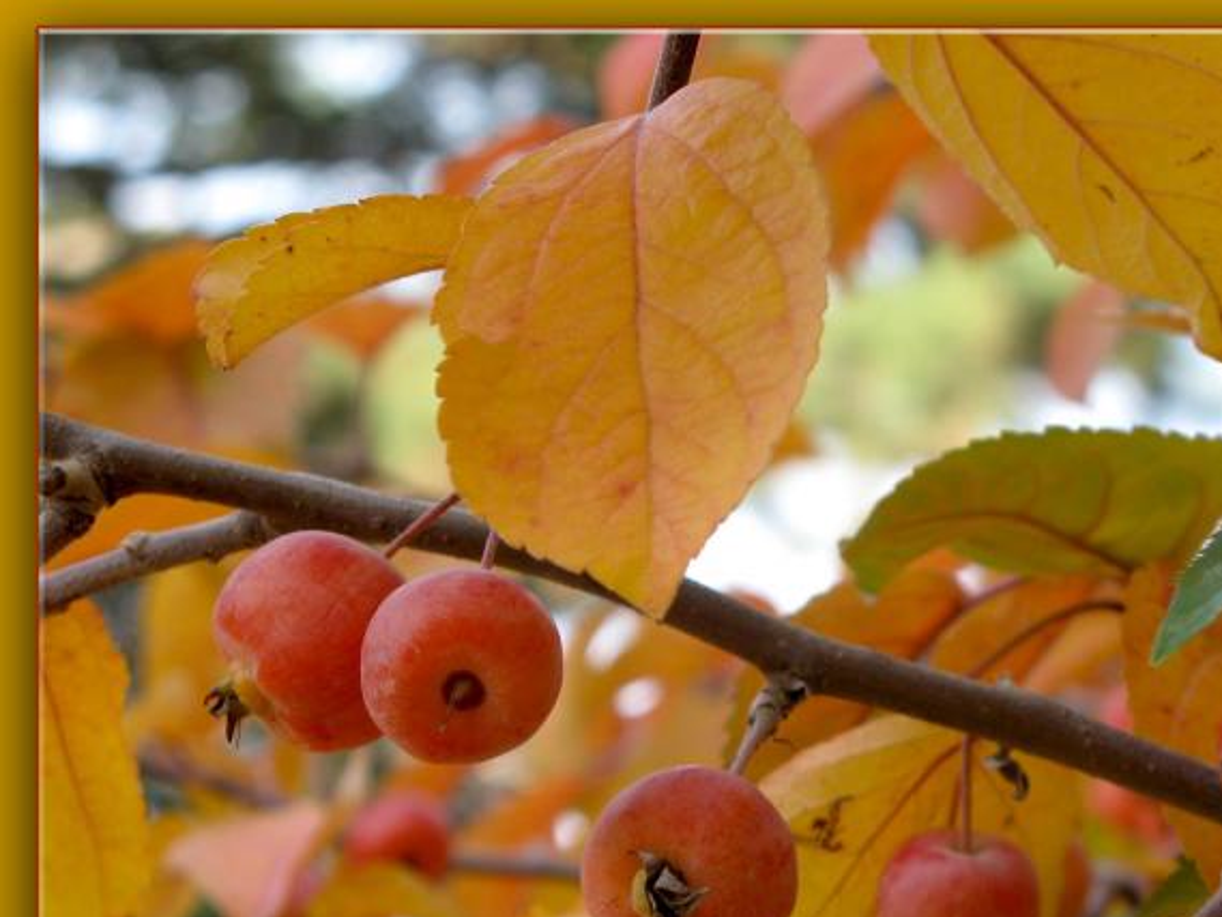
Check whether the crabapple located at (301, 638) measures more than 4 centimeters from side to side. no
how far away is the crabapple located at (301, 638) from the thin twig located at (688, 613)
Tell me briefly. Around 4.4 centimeters, point to point.
